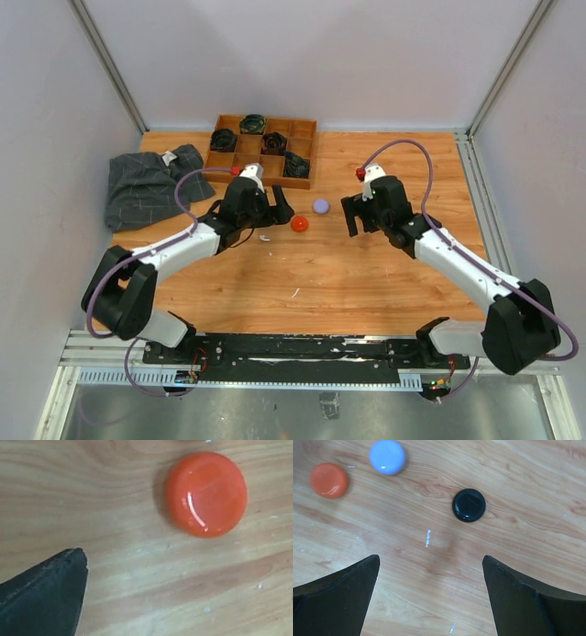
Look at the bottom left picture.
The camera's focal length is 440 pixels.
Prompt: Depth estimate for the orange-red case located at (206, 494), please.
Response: 242 millimeters

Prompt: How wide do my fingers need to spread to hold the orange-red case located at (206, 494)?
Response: 49 millimeters

